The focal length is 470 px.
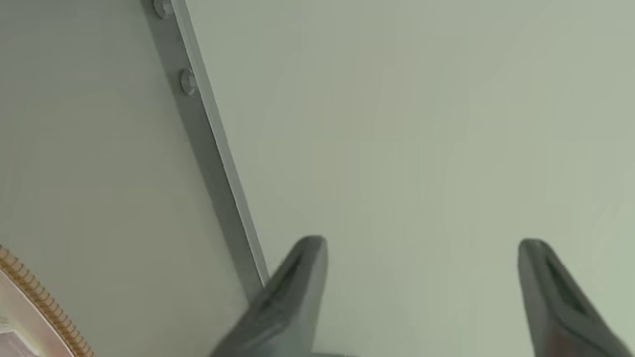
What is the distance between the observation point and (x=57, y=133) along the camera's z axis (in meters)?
0.58

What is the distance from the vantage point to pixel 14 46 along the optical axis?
53.9 cm

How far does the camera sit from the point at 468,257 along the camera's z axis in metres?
0.69

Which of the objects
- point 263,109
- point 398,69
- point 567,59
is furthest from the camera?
point 263,109

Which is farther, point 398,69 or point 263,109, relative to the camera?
point 263,109

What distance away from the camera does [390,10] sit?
0.56m

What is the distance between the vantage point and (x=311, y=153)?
70.0 centimetres

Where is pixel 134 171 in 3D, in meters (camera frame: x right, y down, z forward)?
(-0.241, -0.008, 0.689)

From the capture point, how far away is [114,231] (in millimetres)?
654

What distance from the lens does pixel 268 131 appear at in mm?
710

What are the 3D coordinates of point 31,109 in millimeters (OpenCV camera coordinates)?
(-295, -70, 555)

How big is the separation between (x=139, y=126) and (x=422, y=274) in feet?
1.55

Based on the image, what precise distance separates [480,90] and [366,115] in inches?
6.07

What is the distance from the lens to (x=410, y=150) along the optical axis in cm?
64.0

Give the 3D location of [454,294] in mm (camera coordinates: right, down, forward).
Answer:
(229, 191, 740)

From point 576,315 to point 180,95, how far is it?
761 mm

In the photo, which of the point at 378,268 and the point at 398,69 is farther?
the point at 378,268

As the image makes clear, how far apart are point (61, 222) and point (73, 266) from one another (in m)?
0.06

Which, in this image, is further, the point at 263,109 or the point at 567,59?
the point at 263,109

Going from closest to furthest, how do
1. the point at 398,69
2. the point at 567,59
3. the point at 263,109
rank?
the point at 567,59 < the point at 398,69 < the point at 263,109

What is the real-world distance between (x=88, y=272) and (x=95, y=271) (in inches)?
0.43

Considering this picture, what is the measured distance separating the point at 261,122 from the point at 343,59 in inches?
6.40

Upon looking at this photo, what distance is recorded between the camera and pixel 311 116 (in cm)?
67.1
